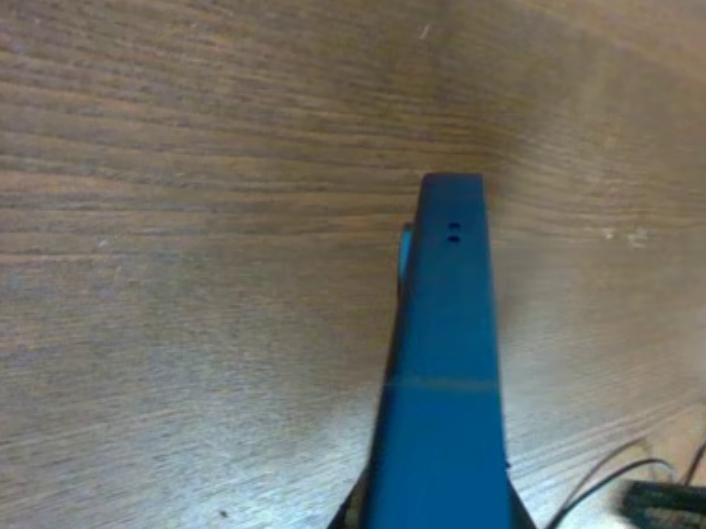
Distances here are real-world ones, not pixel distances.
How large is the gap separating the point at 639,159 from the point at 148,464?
306 millimetres

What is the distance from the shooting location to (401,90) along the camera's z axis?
0.762 feet

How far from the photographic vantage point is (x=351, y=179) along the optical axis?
22.8cm

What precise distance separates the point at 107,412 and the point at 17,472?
2.7 centimetres

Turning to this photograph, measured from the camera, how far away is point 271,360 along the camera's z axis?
0.228m

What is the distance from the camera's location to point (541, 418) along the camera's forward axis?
34.9 cm

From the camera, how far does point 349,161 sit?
0.227 meters

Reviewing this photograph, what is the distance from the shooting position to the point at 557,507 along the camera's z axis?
0.391 metres

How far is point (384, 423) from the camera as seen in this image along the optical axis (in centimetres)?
8.2

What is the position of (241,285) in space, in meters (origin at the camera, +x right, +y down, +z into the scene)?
(-0.037, 0.007, 0.213)

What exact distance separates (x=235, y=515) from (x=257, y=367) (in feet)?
0.193

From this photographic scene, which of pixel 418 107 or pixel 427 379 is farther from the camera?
pixel 418 107

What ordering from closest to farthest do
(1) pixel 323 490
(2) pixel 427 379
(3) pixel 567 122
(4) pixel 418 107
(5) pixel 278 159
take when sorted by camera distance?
(2) pixel 427 379 < (5) pixel 278 159 < (4) pixel 418 107 < (1) pixel 323 490 < (3) pixel 567 122

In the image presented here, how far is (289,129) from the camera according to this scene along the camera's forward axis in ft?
0.688

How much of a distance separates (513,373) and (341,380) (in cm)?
11.6

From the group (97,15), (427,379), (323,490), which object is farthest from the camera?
(323,490)

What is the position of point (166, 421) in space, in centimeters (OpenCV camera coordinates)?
(-6.0, 5.2, 21.0)

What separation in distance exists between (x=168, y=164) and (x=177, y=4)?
4.5 centimetres

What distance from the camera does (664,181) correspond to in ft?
1.216

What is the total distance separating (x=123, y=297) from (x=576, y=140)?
0.229 meters

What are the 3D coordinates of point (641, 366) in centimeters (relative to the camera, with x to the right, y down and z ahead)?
(21.1, 7.5, 41.7)

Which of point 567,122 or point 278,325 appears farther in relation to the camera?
point 567,122
